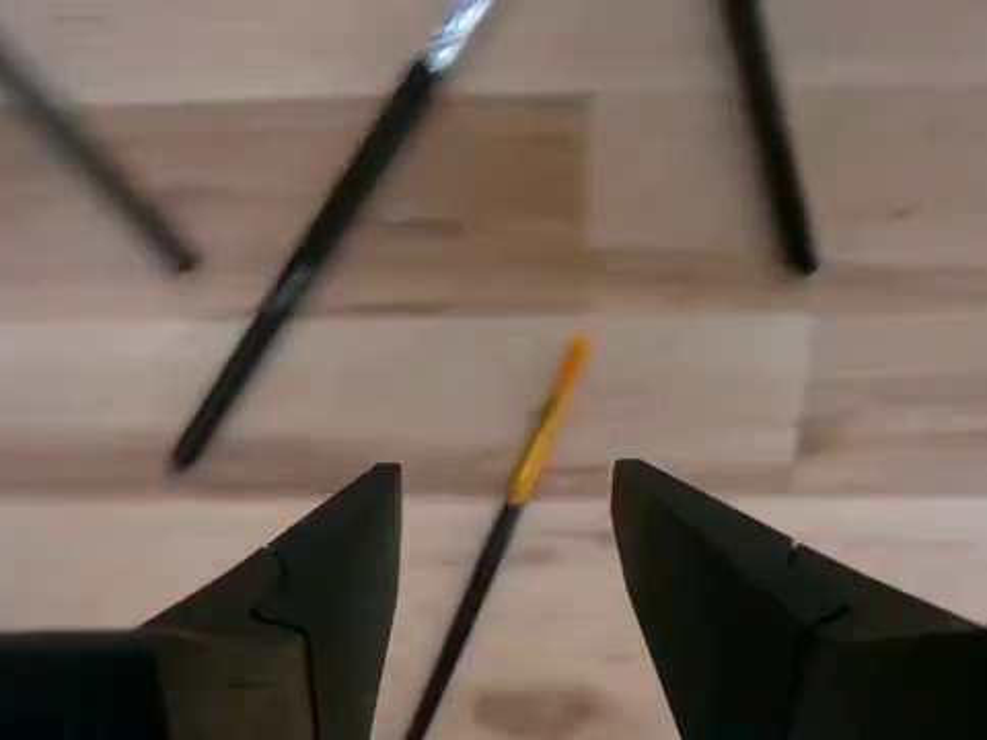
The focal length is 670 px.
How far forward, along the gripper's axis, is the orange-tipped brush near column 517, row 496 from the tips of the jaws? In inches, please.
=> The orange-tipped brush near column 517, row 496: 1.5 inches.
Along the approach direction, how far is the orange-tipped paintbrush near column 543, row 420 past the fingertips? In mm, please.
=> Approximately 39 millimeters.
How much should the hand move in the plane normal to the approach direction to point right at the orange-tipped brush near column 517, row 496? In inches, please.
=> Move the gripper 0.1 inches right and 1.0 inches down.
